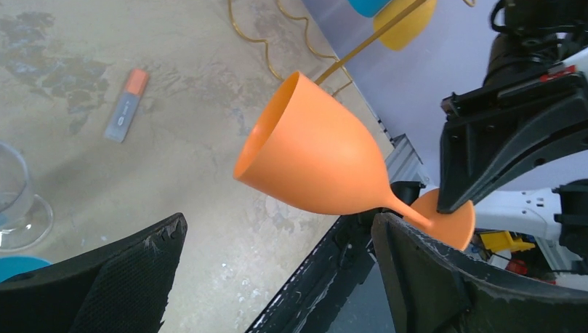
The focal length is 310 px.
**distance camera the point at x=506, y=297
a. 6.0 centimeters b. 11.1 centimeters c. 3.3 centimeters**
a

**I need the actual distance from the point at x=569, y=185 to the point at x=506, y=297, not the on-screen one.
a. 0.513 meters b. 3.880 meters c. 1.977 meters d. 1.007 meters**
a

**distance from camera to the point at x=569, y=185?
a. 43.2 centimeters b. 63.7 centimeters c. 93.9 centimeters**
a

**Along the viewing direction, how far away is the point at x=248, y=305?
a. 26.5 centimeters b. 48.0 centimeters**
b

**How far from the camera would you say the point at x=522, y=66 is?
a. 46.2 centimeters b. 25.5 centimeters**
b

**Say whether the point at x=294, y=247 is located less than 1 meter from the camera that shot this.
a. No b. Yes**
b

